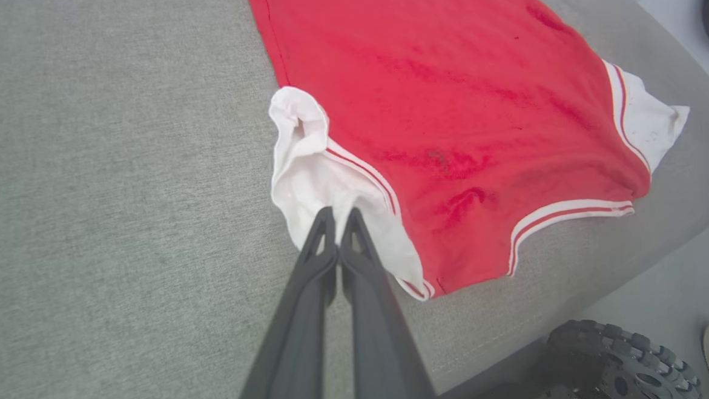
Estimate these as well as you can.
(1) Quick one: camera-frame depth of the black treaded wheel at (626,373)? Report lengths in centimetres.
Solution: 39.7
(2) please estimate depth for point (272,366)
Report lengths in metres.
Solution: 0.055
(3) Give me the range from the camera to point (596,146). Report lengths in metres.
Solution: 0.262
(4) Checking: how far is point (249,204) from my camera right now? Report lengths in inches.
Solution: 7.4
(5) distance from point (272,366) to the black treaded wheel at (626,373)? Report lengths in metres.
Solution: 0.564
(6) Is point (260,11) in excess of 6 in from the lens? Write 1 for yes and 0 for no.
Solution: 1
